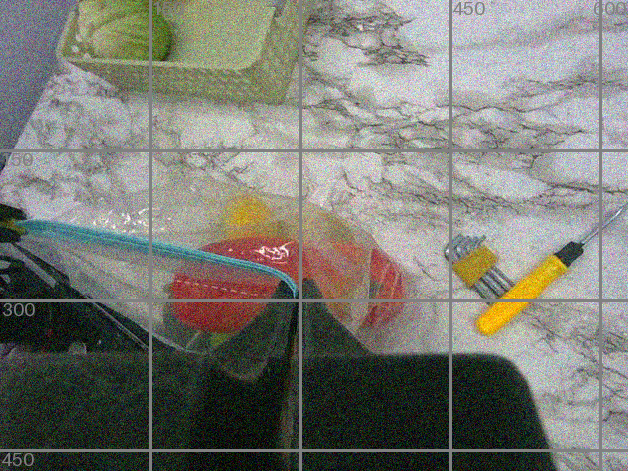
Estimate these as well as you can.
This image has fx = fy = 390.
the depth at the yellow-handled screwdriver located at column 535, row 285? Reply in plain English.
From the lens, the yellow-handled screwdriver located at column 535, row 285 is about 296 mm away.
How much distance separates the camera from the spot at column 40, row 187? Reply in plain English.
The range from the camera to the spot at column 40, row 187 is 551 mm.
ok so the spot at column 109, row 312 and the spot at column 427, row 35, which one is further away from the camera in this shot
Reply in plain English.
From the camera's viewpoint, the farther of the spot at column 109, row 312 and the spot at column 427, row 35 is the spot at column 109, row 312.
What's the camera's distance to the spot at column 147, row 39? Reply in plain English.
The camera is separated from the spot at column 147, row 39 by 455 mm.
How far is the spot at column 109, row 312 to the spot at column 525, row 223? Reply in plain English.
Measured in 3D, the distance from the spot at column 109, row 312 to the spot at column 525, row 223 is 460 mm.
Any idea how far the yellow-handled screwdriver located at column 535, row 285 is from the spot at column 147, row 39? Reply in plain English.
As the crow flies, the yellow-handled screwdriver located at column 535, row 285 to the spot at column 147, row 39 is 487 mm.
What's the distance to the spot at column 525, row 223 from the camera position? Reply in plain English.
The distance between the lens and the spot at column 525, row 223 is 321 mm.
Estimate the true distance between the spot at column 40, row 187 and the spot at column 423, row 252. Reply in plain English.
Measured in 3D, the distance from the spot at column 40, row 187 to the spot at column 423, row 252 is 543 mm.
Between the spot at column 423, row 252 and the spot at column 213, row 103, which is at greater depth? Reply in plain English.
Measured from the camera, the farther of the spot at column 423, row 252 and the spot at column 213, row 103 is the spot at column 213, row 103.
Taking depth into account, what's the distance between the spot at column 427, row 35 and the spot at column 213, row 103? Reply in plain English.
The Euclidean distance from the spot at column 427, row 35 to the spot at column 213, row 103 measures 253 mm.
